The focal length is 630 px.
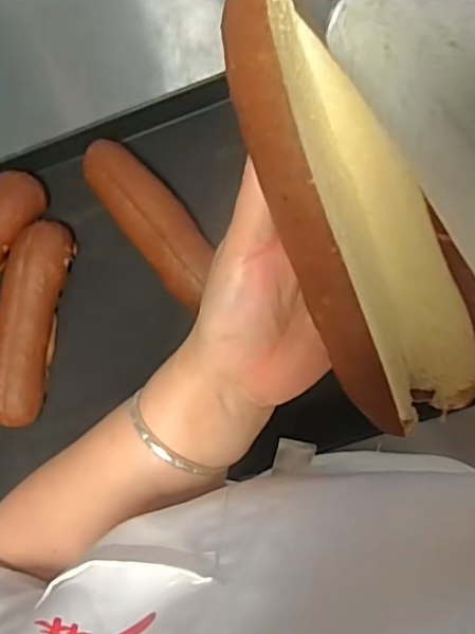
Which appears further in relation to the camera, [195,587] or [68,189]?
[68,189]

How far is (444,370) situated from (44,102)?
2.892 ft

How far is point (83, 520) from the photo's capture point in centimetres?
33.5

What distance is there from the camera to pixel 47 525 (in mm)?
343

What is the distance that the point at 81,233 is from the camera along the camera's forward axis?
2.355ft

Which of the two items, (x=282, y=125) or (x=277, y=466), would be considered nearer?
(x=282, y=125)

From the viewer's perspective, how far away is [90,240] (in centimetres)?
71.9

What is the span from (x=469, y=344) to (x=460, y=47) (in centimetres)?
15.0

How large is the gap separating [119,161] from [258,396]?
43.7 cm

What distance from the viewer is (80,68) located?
990 mm

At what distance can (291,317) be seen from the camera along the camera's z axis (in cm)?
31.0

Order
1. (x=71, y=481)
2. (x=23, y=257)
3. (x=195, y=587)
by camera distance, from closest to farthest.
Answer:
(x=195, y=587), (x=71, y=481), (x=23, y=257)

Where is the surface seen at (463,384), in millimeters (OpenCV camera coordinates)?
(109, 33, 299)

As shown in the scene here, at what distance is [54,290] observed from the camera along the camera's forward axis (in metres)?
0.680

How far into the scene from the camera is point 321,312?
275mm

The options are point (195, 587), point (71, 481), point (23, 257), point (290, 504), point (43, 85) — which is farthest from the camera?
point (43, 85)

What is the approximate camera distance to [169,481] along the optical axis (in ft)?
1.072

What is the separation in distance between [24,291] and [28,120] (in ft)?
1.476

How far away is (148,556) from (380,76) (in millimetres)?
203

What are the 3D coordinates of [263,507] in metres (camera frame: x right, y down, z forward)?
(0.012, 0.088, 0.282)

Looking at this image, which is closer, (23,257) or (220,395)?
(220,395)

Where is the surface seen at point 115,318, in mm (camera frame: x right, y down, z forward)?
(-140, 4, 734)

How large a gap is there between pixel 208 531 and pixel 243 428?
0.230 ft
